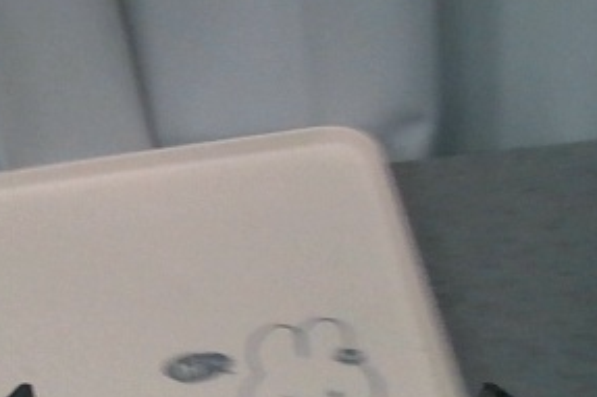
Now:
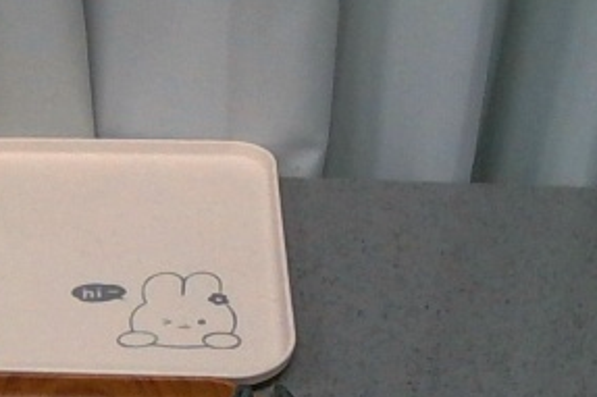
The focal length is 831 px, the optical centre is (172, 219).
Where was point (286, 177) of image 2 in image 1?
[394, 164]
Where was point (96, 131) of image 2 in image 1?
[154, 140]
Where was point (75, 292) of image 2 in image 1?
[170, 369]
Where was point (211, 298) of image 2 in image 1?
[340, 356]
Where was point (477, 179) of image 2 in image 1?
out of view
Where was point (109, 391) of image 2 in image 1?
out of view
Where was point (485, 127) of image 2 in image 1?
out of view
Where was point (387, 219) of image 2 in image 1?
[535, 205]
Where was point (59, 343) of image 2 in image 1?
out of view
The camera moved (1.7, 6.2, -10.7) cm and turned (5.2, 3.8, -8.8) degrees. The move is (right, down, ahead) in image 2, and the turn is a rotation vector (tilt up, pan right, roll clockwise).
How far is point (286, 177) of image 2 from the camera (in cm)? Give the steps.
In image 1: (394, 164)
Lens distortion: small
With the camera's turn undone = (394, 164) rotated by (-5.2, -3.8, 8.8) degrees = (336, 269)
Disparity in y = 269 - 177 = 92 px
Pixels from centre = 269 - 219 = 50 px
Depth = (focal length * move down - pixels from centre * move ahead) / disparity = (831 * 6.2 - 50 * (-10.7)) / 92 = (5152.2 - (-535)) / 92 = 5687.2 / 92 = 61.8 cm
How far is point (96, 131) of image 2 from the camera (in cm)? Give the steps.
In image 1: (154, 140)
Lens distortion: small
With the camera's turn undone = (154, 140) rotated by (-5.2, -3.8, 8.8) degrees = (106, 209)
Disparity in y = 209 - 131 = 78 px
Pixels from centre = 209 - 219 = -10 px
Depth = (focal length * move down - pixels from centre * move ahead) / disparity = (831 * 6.2 - (-10) * (-10.7)) / 78 = (5152.2 - 107) / 78 = 5045.2 / 78 = 64.7 cm
